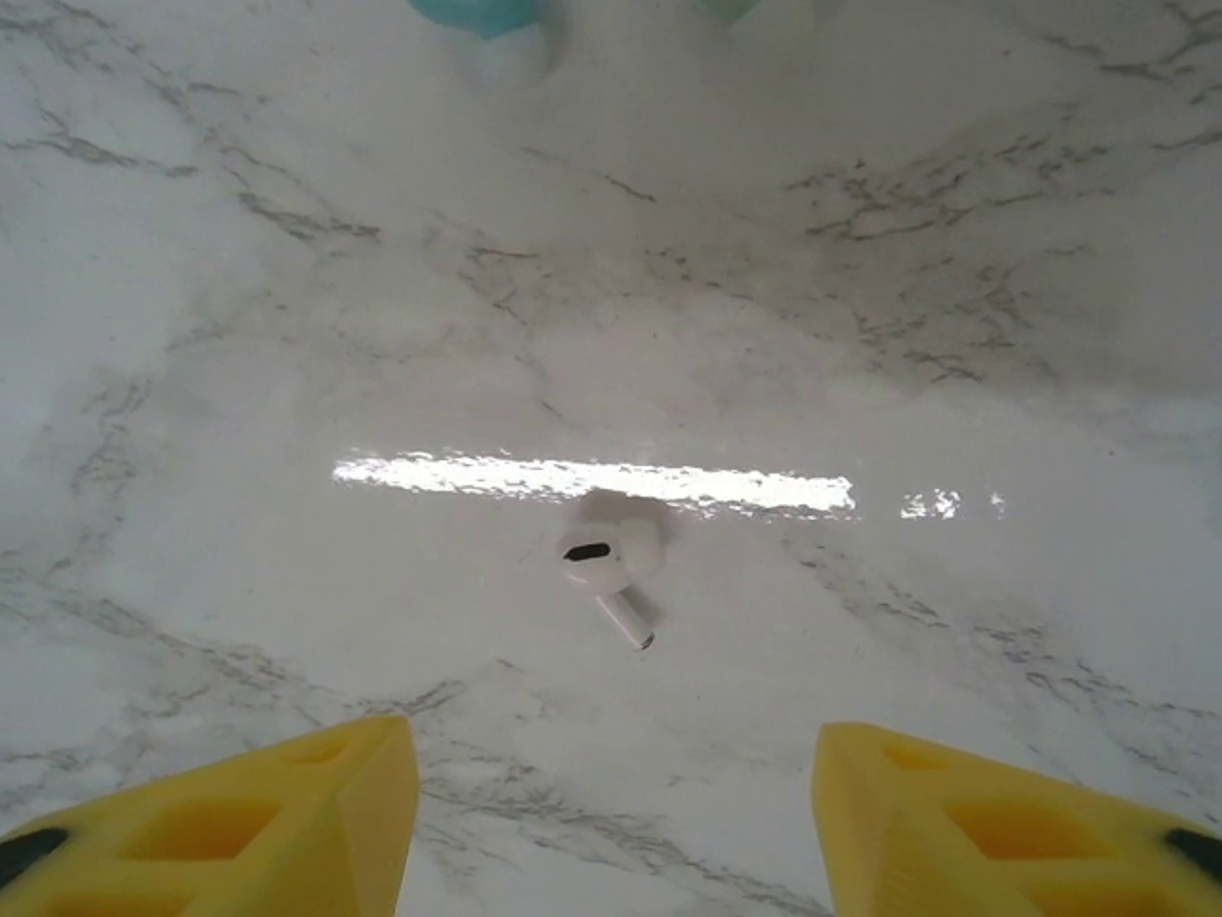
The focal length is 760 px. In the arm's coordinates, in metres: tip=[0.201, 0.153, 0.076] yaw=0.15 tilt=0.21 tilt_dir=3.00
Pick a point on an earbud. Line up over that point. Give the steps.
Earbud: pixel (608, 568)
Going straight down, the gripper lands at: (684, 508)
Error right in the image ≈ -0.014 m
Error up in the image ≈ -0.010 m
Image right, in the arm's axes = (cos(yaw), sin(yaw)) = (cos(0.15), sin(0.15)) = (0.989, 0.149)
Image up, in the arm's axes = (-sin(yaw), cos(yaw)) = (-0.149, 0.989)
Move = error right * image right + error up * image up = -0.014 * (0.989, 0.149) + (-0.010) * (-0.149, 0.989) = (-0.012, -0.012) m
New position = tip + move = (0.201, 0.153) + (-0.012, -0.012) = (0.189, 0.141) m
Distance to move = sqrt((-0.012)^2 + (-0.012)^2) = 0.017 m
Lined up before the move (within 0.02 m)? 0.017 < 0.02, so yes
